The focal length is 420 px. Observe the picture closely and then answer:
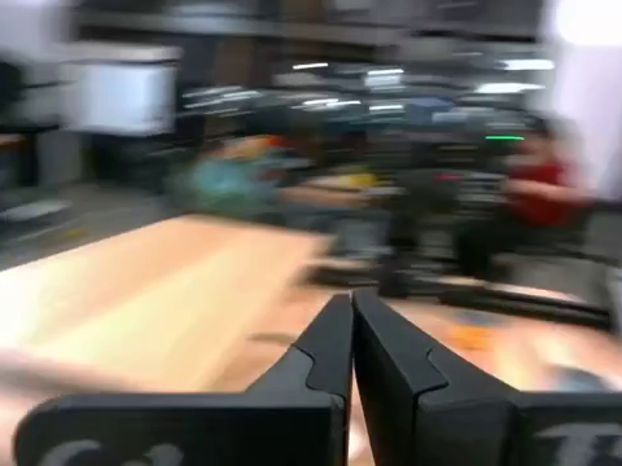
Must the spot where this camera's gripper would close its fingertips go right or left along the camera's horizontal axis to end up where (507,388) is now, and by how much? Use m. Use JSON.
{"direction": "right", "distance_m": 0.016}

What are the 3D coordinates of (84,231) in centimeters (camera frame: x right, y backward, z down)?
(-179.9, -332.0, -1.4)

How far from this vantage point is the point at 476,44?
3055 mm

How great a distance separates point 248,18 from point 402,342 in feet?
12.36

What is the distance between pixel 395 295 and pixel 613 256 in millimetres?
346

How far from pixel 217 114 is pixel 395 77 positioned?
1.49 meters

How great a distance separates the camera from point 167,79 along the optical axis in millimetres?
3573

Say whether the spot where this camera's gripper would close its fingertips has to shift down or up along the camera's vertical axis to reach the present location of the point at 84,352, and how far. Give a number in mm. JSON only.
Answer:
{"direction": "down", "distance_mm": 42}

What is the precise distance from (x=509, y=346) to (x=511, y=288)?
0.18 metres

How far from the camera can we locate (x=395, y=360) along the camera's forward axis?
0.07m

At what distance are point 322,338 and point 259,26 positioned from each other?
3.71 m

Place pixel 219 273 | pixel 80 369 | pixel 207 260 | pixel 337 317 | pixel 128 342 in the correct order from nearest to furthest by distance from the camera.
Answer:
pixel 337 317, pixel 80 369, pixel 128 342, pixel 219 273, pixel 207 260

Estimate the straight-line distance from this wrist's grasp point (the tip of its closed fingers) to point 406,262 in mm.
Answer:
653

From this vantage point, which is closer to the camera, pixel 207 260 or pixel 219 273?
pixel 219 273

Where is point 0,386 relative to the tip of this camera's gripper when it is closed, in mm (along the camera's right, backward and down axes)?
(-148, -74, 48)

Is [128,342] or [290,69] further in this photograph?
[290,69]

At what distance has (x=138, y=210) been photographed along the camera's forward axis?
3.72 m

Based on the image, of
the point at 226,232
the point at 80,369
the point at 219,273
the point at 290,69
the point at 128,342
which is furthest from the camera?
the point at 290,69

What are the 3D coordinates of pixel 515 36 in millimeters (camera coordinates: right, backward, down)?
(1476, -3026, -1419)

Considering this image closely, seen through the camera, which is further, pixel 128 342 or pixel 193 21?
pixel 193 21

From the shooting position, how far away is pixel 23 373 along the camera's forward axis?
0.633 feet

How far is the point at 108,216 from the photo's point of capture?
3.52m

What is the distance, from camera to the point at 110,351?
0.717ft

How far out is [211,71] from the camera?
348.8cm

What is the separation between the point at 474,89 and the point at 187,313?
3298 mm

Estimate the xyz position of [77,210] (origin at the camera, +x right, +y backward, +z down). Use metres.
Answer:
(-1.988, -3.546, -0.191)

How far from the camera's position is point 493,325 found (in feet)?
2.18
